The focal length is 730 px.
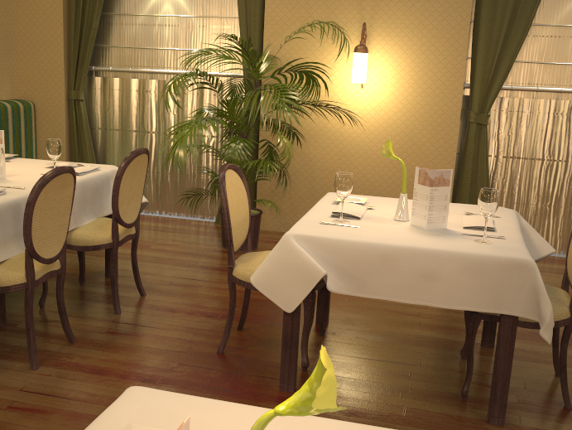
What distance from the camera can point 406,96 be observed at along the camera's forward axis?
6.03 m

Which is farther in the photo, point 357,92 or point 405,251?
point 357,92

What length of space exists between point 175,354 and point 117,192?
0.98m

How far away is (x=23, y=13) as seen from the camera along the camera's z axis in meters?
6.63

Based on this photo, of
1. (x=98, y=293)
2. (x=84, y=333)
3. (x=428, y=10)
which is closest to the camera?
(x=84, y=333)

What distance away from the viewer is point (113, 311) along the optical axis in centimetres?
425

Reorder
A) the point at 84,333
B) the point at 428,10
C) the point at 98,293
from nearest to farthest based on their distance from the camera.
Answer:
the point at 84,333 < the point at 98,293 < the point at 428,10

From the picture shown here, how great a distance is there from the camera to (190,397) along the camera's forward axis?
5.23 ft

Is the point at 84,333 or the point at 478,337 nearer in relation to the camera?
the point at 84,333

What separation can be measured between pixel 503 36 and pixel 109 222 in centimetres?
341

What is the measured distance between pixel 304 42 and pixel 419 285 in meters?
3.53

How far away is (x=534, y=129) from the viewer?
6.04m

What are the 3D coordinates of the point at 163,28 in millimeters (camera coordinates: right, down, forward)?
(-1107, -1679, 6602)

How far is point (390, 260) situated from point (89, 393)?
1446 millimetres

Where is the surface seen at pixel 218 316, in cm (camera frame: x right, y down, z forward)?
(-39, 59, 429)

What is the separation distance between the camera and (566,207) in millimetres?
6095

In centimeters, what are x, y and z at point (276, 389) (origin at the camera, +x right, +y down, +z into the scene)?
(-5, 81, 337)

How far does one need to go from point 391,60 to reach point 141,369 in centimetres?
356

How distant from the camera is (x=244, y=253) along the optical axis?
12.7ft

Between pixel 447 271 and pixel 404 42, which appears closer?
pixel 447 271

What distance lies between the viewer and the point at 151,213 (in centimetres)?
691

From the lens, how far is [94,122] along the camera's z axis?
22.5 ft

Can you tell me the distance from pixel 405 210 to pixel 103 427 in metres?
2.33
